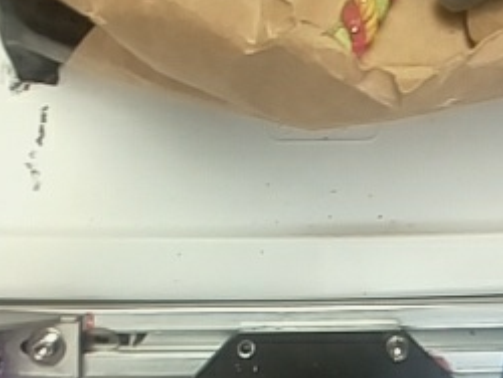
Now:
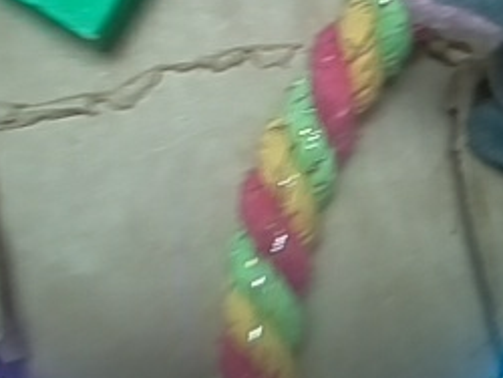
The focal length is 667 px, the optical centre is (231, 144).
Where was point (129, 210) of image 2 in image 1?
out of view
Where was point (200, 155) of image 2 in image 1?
out of view
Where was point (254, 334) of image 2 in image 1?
out of view
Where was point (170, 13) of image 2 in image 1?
out of view
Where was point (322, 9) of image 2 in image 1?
out of view
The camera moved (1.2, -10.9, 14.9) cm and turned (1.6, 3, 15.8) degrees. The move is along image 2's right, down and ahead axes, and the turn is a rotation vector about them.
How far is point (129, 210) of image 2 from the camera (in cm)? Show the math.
Match in image 1: out of view, so can't triangulate
Depth by eye ≈ 14.3 cm
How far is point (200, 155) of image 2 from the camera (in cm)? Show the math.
Match in image 1: out of view, so can't triangulate
Depth by eye ≈ 14.5 cm
